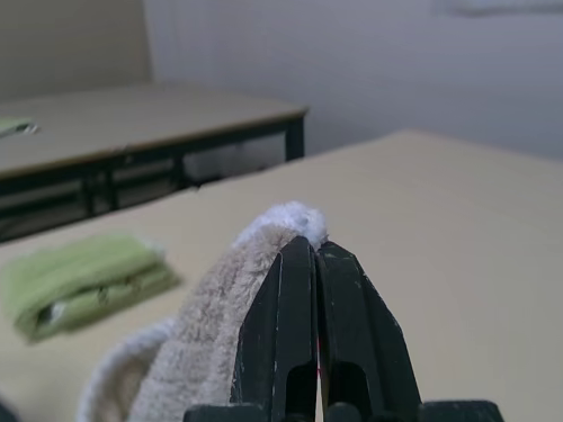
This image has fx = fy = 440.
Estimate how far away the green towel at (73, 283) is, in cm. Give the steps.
True size ≈ 17.0 cm
Edge pixels: (3, 307), (162, 254)
Size in pixels = √((162 − 3)² + (307 − 254)²) = 168 px
Depth = focal length × true size ÷ size in pixels = 440 × 17.0 ÷ 168 = 44.5 cm
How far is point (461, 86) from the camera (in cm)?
123.4
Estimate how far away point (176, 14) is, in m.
2.264
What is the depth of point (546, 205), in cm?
70.7
